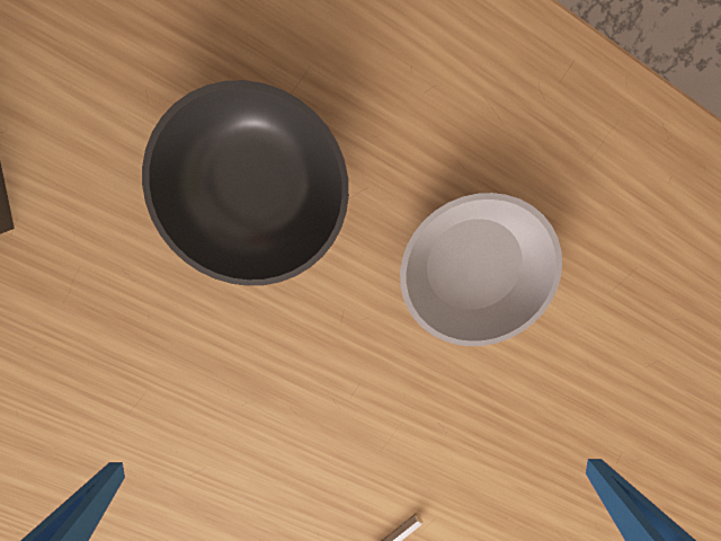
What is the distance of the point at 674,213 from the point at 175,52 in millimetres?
255

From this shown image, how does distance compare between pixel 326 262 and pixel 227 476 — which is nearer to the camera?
pixel 326 262

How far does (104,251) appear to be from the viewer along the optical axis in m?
0.24

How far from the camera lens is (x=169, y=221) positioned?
0.22 m

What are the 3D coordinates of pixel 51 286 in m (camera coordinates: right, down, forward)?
(-0.162, 0.009, 0.250)

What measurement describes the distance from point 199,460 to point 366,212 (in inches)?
7.13

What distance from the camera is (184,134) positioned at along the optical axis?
0.696 ft

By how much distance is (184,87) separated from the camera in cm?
22.0

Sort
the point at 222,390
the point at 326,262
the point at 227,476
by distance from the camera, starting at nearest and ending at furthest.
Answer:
the point at 326,262, the point at 222,390, the point at 227,476

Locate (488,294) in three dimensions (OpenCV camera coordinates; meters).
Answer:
(0.067, 0.013, 0.256)

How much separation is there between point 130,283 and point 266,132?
0.11 meters

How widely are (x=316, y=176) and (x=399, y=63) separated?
0.06 meters

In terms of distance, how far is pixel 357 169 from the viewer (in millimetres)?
235

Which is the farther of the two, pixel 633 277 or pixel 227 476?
pixel 227 476

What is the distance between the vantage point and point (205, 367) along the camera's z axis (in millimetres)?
269

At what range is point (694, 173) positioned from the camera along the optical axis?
0.24 m

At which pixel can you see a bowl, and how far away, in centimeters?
[245, 183], 23.2 centimeters

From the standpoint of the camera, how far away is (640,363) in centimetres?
27.7
